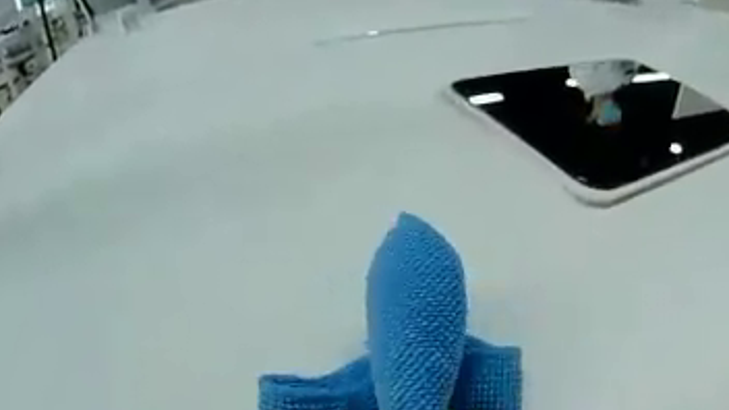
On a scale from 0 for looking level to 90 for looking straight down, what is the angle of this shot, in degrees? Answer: 37
